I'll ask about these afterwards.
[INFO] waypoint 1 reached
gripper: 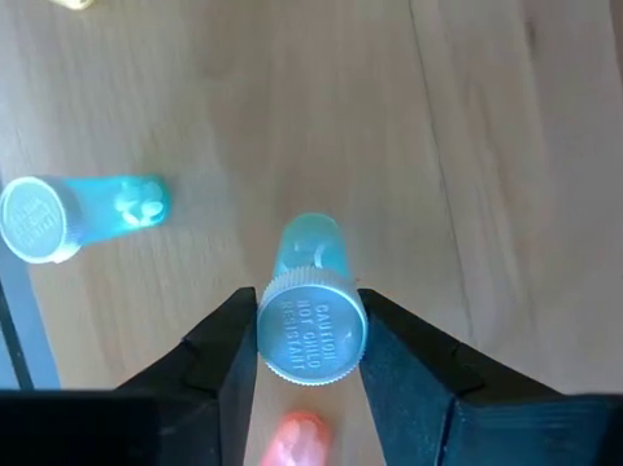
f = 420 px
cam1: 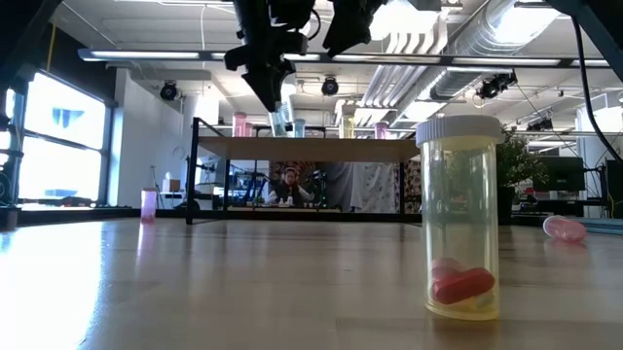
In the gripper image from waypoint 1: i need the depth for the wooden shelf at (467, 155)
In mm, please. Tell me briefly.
146mm or so.
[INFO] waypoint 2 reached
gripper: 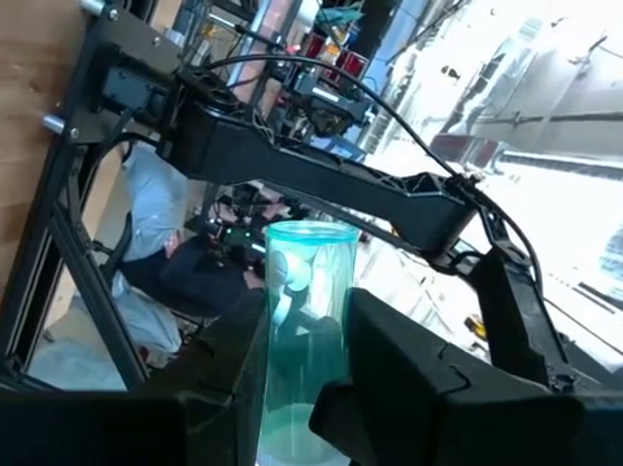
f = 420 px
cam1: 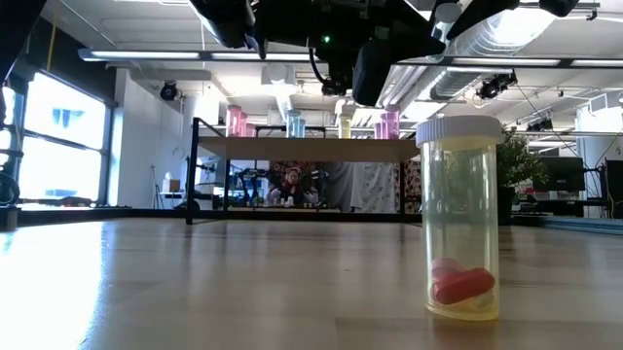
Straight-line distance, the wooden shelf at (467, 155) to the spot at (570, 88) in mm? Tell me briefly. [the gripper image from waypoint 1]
It's about 35mm.
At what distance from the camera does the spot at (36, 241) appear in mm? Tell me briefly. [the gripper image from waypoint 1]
Estimated at 119mm.
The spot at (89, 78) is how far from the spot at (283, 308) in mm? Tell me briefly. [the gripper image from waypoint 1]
145mm
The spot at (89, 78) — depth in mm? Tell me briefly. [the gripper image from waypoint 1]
The camera is 170mm from the spot at (89, 78).
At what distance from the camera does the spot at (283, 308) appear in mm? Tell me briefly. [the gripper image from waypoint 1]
The depth is 88mm.
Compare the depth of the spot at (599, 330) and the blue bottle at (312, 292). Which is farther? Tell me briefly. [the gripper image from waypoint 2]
That would be the spot at (599, 330).
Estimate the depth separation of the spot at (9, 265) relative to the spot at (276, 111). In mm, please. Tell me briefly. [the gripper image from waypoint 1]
by 1261mm
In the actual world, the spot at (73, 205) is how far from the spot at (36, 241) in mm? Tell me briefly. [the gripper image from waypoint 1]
Straight line: 16mm.
